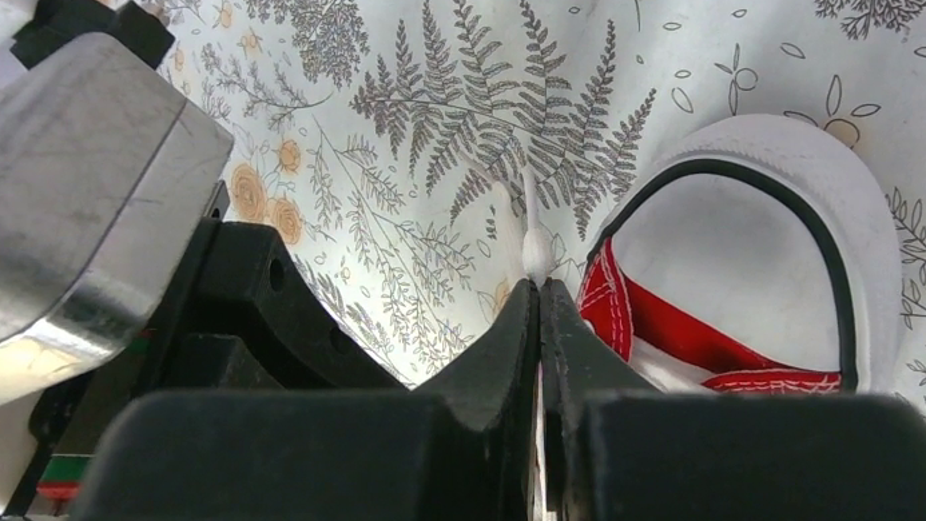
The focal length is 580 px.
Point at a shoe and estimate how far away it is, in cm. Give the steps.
Position in the image: (740, 294)
Endpoints: (591, 253), (898, 253)
Apparent size = 898 - 591 = 307 px
True size ~ 7.9 cm
Distance = focal length * true size / apparent size = 580 * 7.9 / 307 = 14.9 cm
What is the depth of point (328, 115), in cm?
29.3
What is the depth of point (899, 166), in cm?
15.5
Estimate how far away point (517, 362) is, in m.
0.091
